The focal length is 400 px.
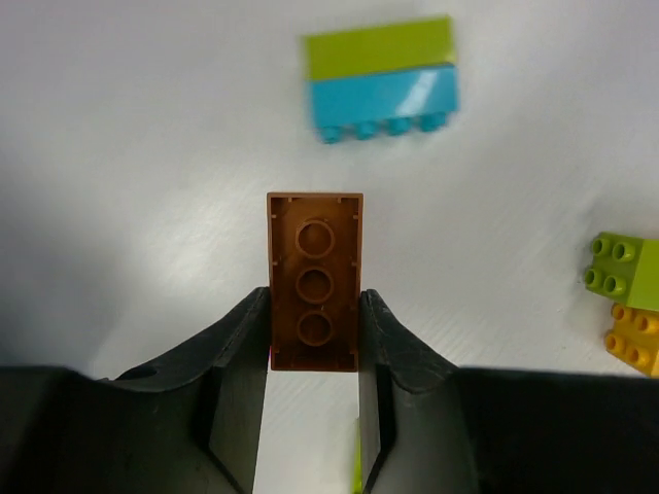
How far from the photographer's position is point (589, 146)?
0.196m

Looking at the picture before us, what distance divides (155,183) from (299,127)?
0.258 ft

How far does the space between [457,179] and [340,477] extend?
17.6cm

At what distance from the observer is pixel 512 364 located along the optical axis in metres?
0.214

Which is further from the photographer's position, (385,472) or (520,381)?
(385,472)

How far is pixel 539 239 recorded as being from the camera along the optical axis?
20.4 cm

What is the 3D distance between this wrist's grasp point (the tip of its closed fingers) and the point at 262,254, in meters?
0.068

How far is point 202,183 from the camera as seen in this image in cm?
20.5

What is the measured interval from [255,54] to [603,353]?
0.777 ft

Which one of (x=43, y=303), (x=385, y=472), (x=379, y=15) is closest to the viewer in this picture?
(x=385, y=472)

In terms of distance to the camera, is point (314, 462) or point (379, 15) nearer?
point (379, 15)

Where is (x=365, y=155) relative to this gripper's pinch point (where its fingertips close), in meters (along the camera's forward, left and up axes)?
(0.051, -0.025, 0.065)

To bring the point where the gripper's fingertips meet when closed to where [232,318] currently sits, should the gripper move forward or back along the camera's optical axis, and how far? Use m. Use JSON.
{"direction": "back", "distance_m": 0.037}

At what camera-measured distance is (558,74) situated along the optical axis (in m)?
0.191

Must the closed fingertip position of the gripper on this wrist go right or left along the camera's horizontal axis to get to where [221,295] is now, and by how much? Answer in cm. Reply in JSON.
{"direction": "left", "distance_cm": 4.9}

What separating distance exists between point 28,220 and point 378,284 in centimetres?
18.8

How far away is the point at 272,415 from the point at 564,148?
206 millimetres

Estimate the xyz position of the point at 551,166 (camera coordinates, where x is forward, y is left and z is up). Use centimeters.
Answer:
(19.8, -11.2, 4.3)

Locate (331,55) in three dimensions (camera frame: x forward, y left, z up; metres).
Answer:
(0.163, -0.002, 0.081)

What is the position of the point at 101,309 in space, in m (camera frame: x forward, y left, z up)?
(0.216, 0.121, -0.030)

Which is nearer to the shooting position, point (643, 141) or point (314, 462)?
point (643, 141)

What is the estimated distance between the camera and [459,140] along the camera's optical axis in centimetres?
19.8

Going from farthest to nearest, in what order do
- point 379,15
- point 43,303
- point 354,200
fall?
point 43,303 > point 379,15 > point 354,200

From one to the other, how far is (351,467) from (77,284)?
0.182 m

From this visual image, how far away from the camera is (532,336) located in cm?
21.2

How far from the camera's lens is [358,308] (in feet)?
0.453

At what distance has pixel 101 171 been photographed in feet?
0.673
